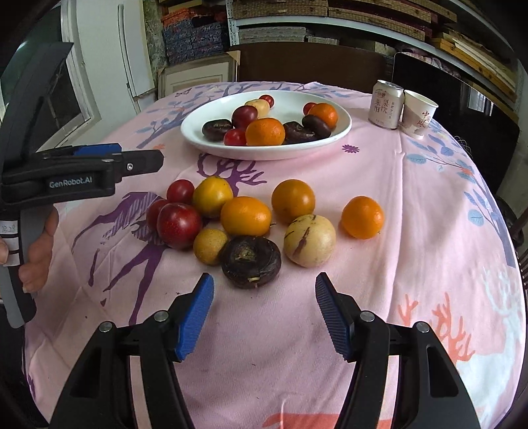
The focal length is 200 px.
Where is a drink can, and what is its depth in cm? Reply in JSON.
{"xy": [385, 104], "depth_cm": 27.4}
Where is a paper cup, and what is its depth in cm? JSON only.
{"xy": [418, 114], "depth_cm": 24.5}
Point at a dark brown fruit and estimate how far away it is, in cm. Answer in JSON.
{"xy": [251, 261], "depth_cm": 13.6}
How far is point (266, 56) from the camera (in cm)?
86.0
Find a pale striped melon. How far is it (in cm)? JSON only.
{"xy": [309, 239], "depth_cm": 13.5}
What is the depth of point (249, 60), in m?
0.90
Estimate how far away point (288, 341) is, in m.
0.12
